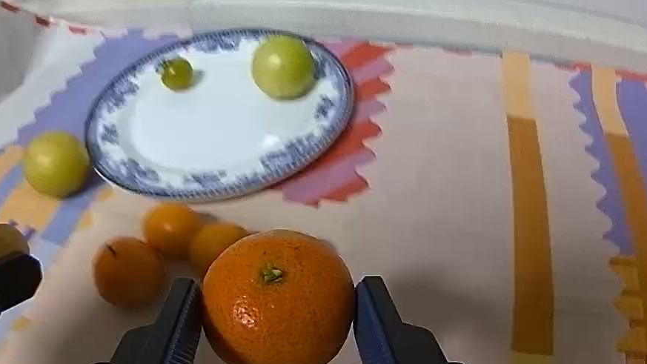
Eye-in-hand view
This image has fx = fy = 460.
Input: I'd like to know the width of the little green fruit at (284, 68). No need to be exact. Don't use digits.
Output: Forty-eight millimetres.
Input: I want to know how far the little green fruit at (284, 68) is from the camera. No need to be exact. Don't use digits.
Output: Three hundred thirty-nine millimetres.
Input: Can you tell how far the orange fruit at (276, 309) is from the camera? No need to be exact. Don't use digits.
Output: One hundred two millimetres.
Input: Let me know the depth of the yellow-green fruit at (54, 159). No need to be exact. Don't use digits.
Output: Two hundred ninety-three millimetres.
